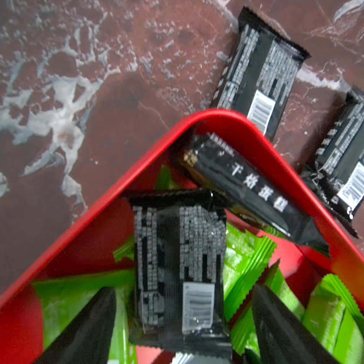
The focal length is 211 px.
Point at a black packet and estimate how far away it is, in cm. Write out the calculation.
Pixel: (176, 248)
Edge pixels: (136, 275), (222, 274)
Size in the image = sqrt((222 - 136)^2 + (275 - 274)^2) = 86 px
Actual size: about 4.0 cm
Depth = focal length * actual size / size in the image = 211 * 4.0 / 86 = 9.8 cm
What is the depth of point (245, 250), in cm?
12.2
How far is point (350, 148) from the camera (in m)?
0.141
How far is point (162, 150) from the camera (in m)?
0.076
